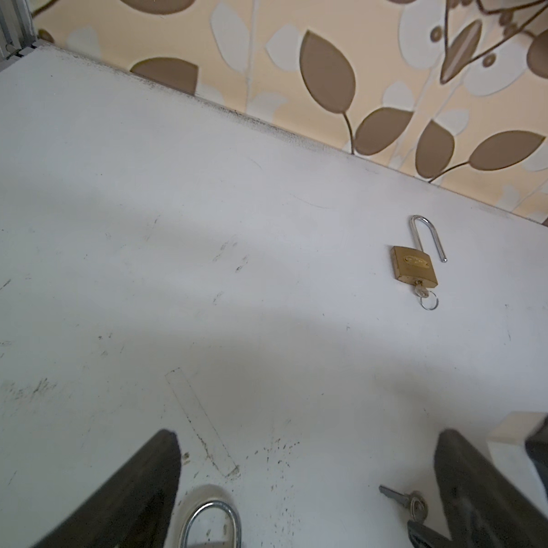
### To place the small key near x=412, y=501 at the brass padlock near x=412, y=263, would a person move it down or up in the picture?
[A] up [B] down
A

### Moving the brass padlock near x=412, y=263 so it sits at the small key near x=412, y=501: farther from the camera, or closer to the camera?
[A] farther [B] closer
B

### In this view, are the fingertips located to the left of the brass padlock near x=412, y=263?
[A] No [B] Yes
B

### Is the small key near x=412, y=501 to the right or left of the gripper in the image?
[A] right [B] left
A

